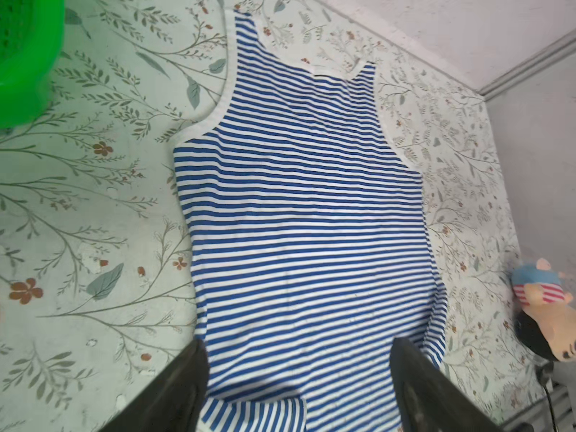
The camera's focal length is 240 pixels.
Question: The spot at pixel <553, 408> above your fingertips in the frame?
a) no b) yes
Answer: a) no

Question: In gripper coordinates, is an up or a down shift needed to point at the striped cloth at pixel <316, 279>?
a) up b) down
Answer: b) down

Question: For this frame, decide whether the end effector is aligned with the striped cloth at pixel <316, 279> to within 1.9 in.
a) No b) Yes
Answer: a) No

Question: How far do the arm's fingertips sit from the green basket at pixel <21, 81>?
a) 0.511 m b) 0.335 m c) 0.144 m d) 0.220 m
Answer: d) 0.220 m

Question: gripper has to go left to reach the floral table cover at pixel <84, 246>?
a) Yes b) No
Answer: a) Yes

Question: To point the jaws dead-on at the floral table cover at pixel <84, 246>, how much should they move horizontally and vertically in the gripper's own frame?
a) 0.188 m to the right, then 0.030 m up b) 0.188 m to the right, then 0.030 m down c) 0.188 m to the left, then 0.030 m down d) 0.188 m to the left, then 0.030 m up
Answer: c) 0.188 m to the left, then 0.030 m down

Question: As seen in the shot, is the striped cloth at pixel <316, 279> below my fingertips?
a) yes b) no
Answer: b) no

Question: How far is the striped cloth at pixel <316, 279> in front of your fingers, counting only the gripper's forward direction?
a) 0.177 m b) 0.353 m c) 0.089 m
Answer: a) 0.177 m

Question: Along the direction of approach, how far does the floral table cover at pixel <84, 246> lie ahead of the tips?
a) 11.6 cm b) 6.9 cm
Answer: a) 11.6 cm

